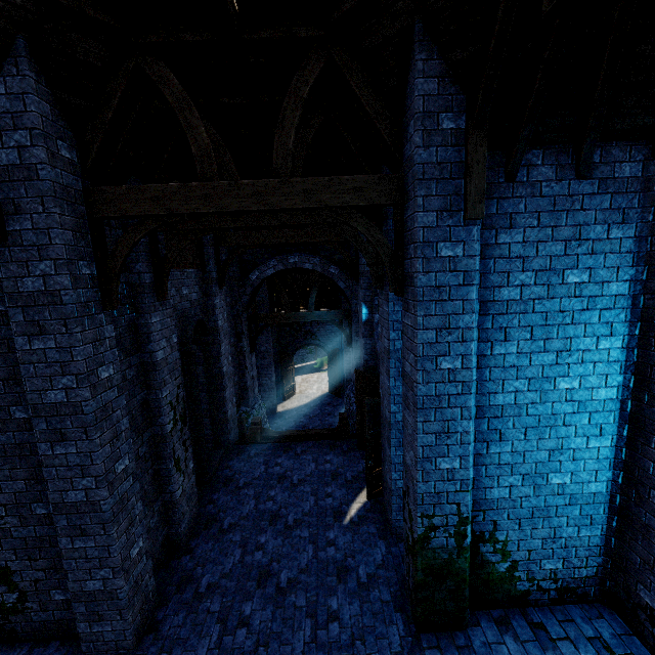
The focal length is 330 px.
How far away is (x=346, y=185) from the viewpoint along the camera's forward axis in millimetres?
4551

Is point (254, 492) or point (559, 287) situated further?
point (254, 492)

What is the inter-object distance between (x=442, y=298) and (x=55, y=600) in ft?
25.0

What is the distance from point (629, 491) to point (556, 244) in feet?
13.0

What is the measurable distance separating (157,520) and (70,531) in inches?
79.7

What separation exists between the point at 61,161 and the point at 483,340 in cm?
606

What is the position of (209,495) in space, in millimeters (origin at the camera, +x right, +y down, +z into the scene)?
(-3122, 4446, 8648)

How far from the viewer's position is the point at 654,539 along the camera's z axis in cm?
462

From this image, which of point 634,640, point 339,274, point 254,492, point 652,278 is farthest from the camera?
point 339,274

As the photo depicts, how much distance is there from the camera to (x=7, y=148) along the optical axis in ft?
12.6

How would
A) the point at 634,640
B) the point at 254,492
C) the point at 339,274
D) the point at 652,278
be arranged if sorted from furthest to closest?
the point at 339,274 > the point at 254,492 > the point at 634,640 > the point at 652,278

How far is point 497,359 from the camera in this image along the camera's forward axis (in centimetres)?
473

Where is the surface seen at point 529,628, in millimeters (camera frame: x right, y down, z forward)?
(3194, 4763, 5176)

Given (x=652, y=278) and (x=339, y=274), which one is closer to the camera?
(x=652, y=278)

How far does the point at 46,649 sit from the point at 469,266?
8.68 meters

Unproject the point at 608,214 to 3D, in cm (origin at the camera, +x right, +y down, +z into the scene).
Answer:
(378, -152, 441)

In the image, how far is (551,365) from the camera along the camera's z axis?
4762 millimetres

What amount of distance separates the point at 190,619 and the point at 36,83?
8.06 metres

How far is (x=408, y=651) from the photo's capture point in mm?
4969

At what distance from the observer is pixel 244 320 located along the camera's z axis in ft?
44.0

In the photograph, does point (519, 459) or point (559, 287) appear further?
point (519, 459)

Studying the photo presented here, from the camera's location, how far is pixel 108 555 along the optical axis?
4805mm

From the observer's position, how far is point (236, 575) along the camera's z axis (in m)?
6.32
